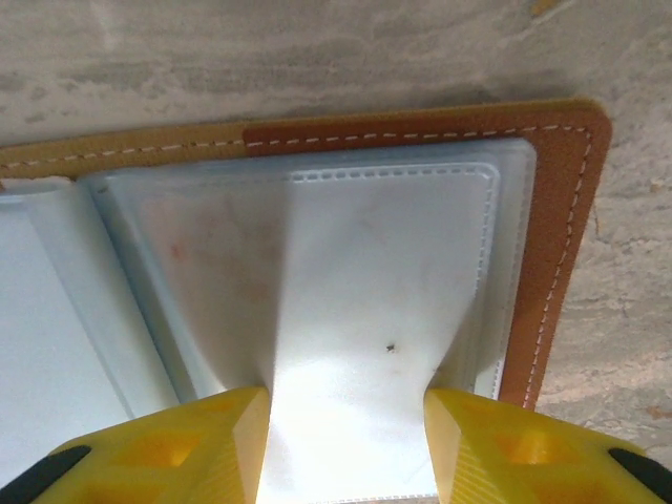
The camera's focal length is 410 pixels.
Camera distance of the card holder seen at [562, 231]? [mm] 75 millimetres from the camera.
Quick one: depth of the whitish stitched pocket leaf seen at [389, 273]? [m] Depth: 0.075 metres.
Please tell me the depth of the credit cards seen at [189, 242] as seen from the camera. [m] Looks like 0.071 metres.
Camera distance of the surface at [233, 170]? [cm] Approximately 6.7 centimetres.
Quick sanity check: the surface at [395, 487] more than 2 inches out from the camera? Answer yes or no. yes
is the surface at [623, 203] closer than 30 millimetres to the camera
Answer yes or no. no
